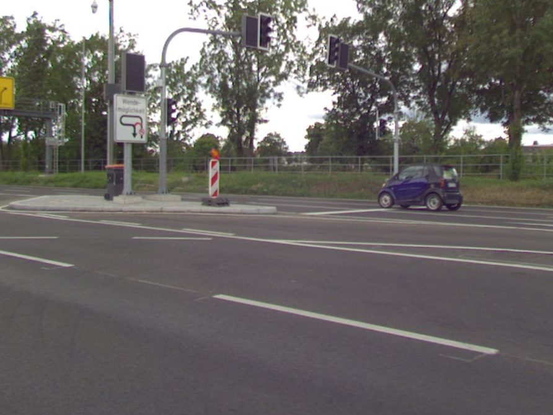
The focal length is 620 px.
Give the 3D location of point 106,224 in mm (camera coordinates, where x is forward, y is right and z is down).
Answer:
(14173, -3843, 346)

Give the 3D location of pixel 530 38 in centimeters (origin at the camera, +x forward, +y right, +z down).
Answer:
(2590, 1097, -705)

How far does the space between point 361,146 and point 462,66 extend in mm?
8664

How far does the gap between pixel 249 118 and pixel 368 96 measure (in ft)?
35.8

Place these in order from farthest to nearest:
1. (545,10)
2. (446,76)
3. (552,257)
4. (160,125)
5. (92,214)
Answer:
(446,76)
(545,10)
(160,125)
(92,214)
(552,257)

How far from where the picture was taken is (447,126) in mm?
38098

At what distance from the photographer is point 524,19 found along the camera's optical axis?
27067mm

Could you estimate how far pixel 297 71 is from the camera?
4656 centimetres

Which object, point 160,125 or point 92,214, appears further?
point 160,125

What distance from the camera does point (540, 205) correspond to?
79.5 feet

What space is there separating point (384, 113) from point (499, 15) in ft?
41.0

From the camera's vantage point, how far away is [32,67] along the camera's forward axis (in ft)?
187

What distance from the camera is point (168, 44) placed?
1969 centimetres

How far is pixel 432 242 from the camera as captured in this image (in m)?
10.2

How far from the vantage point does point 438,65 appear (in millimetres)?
37043

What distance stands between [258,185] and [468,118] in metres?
14.0

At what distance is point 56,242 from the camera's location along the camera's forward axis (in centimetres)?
1116

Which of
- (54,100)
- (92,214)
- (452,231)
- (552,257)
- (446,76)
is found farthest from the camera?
(54,100)

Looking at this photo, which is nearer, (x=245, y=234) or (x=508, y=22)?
(x=245, y=234)

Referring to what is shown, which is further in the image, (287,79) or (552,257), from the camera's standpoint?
(287,79)

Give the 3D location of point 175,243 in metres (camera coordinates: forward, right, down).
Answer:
(10.83, -1.75, 0.59)

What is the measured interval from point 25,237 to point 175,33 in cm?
990

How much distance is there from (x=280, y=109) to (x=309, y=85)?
378 inches
